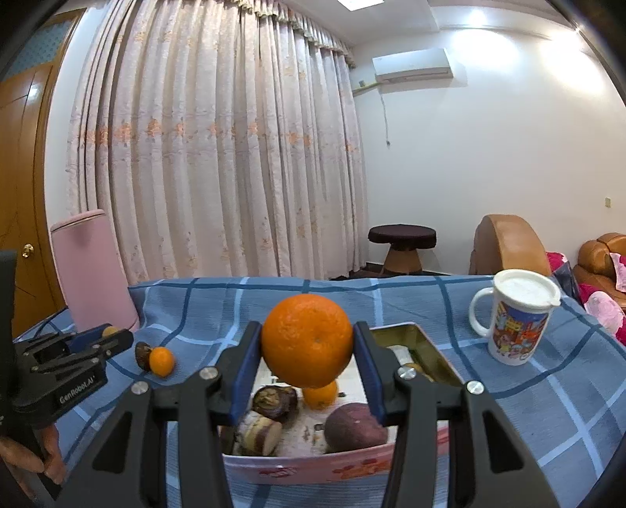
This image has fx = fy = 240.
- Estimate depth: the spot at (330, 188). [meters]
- 2.037 m from the camera.
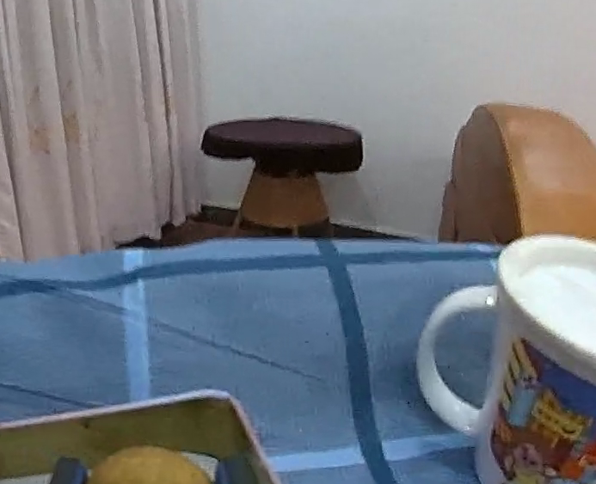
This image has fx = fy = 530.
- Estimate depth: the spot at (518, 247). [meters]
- 0.214 m from the camera.
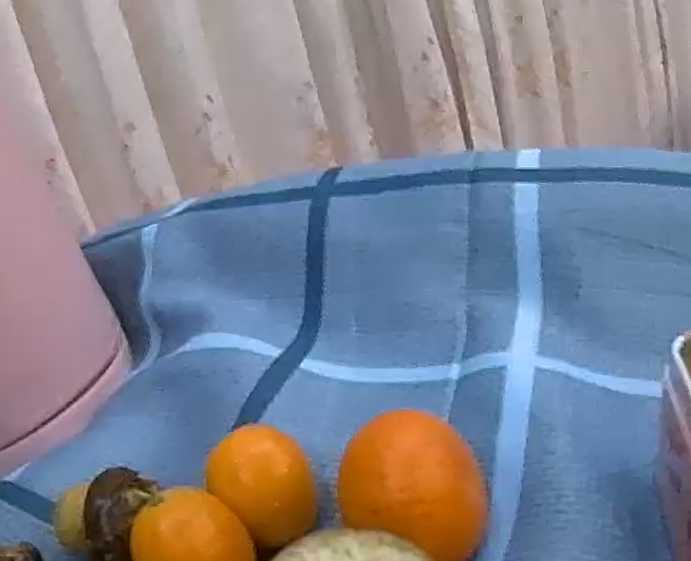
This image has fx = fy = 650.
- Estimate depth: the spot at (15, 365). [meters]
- 0.274 m from the camera.
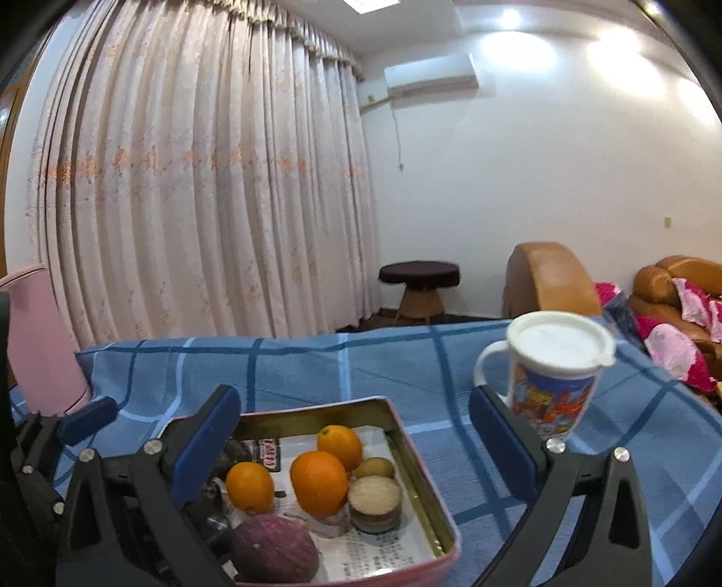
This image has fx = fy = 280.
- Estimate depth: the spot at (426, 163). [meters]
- 2.120 m from the camera.
